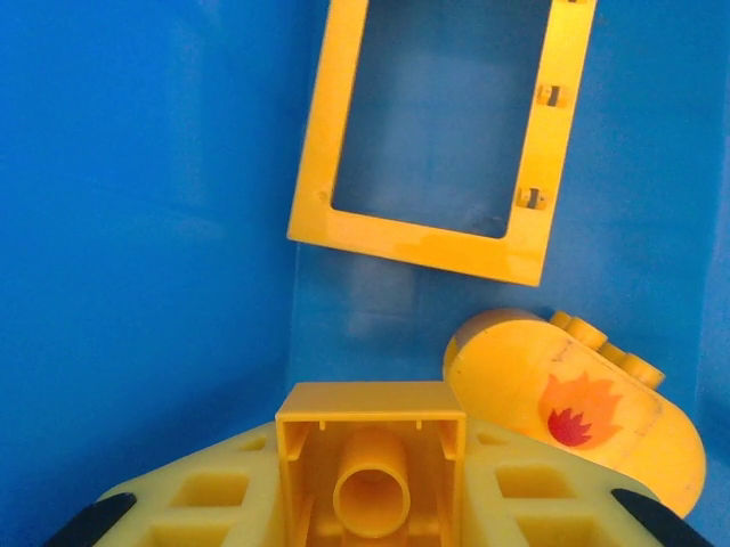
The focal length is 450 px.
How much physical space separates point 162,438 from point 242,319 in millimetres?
35

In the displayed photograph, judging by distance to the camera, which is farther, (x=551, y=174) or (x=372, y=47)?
(x=372, y=47)

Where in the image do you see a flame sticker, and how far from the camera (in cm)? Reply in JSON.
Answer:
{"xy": [576, 416], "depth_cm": 10.3}

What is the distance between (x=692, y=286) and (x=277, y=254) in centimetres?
12.1

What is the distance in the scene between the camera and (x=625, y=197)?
13.0cm

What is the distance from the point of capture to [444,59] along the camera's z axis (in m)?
0.133

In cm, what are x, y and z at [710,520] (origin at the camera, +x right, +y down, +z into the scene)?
(9.2, 6.6, 11.9)

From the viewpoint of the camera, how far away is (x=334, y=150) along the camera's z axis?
114 mm

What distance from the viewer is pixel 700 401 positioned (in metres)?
0.125

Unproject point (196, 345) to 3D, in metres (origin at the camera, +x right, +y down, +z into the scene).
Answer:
(-0.037, 0.016, 0.096)

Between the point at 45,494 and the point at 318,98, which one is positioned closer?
the point at 45,494

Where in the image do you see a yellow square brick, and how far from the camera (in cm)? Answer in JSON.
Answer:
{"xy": [371, 457], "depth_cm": 7.0}

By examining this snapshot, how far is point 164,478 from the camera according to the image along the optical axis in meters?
0.068

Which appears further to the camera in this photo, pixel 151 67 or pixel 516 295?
pixel 516 295

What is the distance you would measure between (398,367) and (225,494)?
0.077 metres

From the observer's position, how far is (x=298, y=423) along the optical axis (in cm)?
7.6

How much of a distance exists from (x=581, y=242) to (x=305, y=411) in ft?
0.334

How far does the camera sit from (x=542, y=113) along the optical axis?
0.343ft

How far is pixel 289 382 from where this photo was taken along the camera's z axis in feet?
0.478
